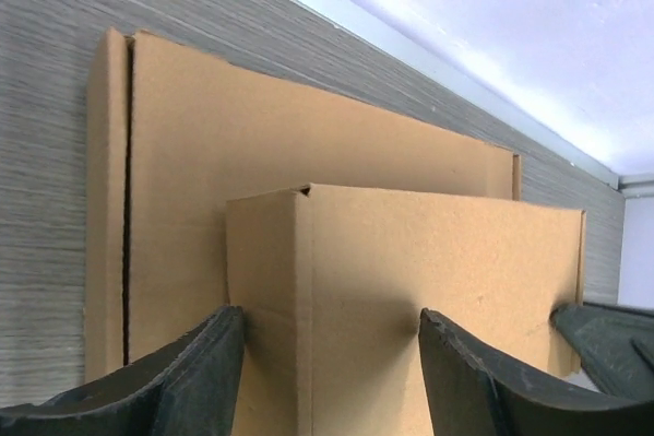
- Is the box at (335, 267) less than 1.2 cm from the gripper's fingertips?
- No.
